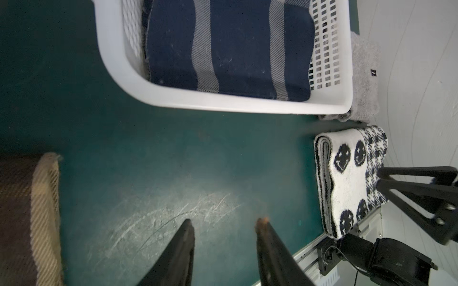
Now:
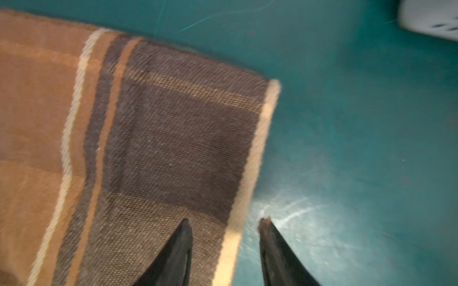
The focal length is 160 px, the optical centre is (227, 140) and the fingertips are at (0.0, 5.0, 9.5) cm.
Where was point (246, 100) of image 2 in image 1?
[8, 189]
